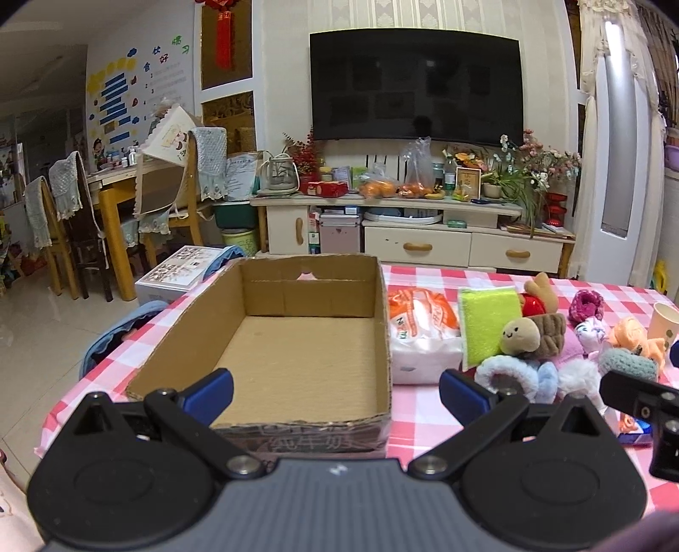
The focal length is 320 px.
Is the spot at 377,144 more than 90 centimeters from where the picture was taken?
yes
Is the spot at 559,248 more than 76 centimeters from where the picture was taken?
yes
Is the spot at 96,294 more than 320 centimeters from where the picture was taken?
no
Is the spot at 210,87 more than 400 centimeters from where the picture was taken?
no
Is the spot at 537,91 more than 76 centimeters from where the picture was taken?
yes
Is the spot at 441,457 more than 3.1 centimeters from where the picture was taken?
yes
